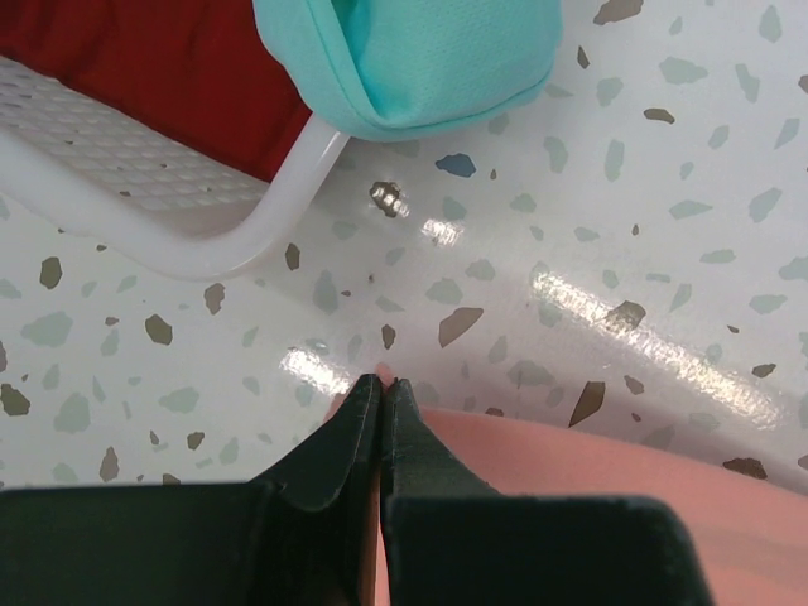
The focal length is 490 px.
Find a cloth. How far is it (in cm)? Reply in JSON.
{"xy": [388, 70], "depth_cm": 12.8}
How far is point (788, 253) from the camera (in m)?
0.22
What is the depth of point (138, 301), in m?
0.28
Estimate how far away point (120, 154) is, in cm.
19.9
